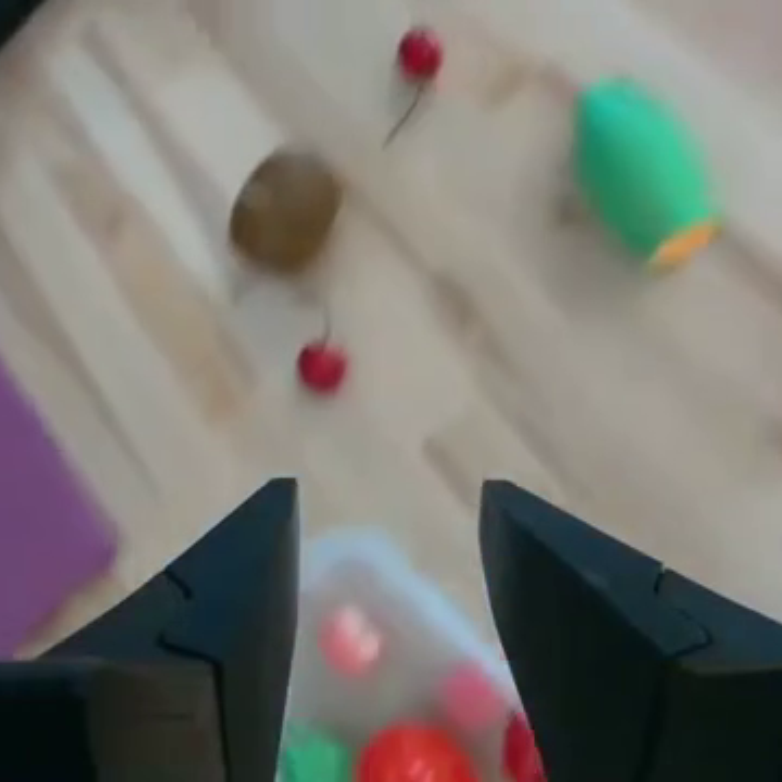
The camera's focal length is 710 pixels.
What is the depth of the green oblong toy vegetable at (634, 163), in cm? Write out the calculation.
Real size ≈ 8.9 cm
Opposite edges: (583, 94), (699, 249)
Size in the image = √((699 - 583)² + (249 - 94)²) = 194 px
Depth = focal length × real size / size in the image = 710 × 8.9 / 194 = 32.6 cm
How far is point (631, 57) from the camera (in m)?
0.353
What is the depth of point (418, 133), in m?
0.386
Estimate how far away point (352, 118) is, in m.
0.402
